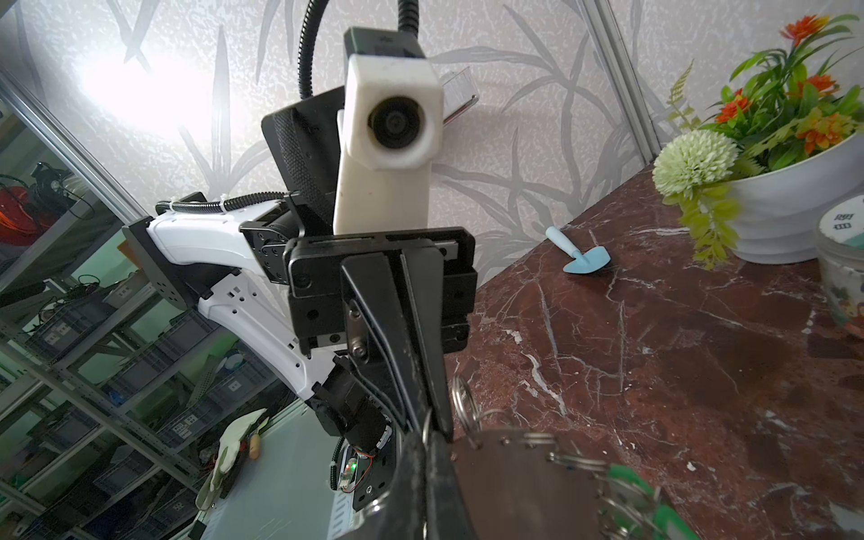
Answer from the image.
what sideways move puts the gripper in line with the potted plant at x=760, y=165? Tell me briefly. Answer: 325 mm to the right.
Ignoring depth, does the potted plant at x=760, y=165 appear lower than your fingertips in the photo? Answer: No.
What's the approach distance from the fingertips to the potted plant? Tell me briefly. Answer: It's 234 mm.
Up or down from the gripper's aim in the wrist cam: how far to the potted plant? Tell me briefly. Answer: Looks like 43 mm up.
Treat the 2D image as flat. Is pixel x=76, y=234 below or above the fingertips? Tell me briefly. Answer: Pixel x=76, y=234 appears above the fingertips in the 2D image.
